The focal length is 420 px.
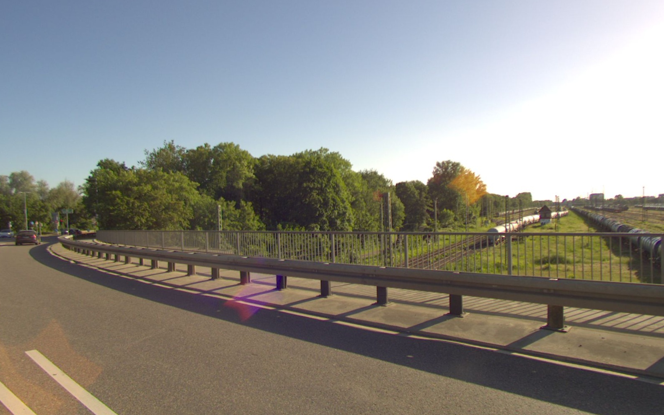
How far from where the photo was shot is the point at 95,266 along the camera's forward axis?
16.0m

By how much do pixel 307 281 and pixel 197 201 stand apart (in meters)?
58.9

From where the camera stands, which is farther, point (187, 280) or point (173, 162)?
point (173, 162)

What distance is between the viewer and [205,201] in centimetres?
6555

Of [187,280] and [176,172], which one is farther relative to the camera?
[176,172]

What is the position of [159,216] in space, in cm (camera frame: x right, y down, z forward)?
(-2277, 120, 5417)

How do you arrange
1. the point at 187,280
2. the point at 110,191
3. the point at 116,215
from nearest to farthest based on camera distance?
the point at 187,280, the point at 116,215, the point at 110,191

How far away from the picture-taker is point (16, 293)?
957 cm

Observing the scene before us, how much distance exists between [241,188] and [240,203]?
2.59 metres

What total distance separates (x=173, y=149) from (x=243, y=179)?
44.9ft

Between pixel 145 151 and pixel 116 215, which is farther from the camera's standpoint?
pixel 145 151

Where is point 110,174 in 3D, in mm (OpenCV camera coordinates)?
(-33082, -4812, 61205)

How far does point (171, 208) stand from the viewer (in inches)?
2228

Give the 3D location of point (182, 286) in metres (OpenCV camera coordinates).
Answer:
(-3.75, 1.91, 10.22)

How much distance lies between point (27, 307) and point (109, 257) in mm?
10113

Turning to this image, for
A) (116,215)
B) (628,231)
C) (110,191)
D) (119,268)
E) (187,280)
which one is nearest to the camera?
(628,231)

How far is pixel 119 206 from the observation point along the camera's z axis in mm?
55896

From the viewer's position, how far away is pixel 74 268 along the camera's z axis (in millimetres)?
15919

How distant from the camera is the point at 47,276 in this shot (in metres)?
13.4

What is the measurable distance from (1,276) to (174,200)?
4632 centimetres

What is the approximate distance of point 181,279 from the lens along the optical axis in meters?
11.1

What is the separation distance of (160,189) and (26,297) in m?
55.3

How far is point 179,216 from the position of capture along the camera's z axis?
58.2 metres
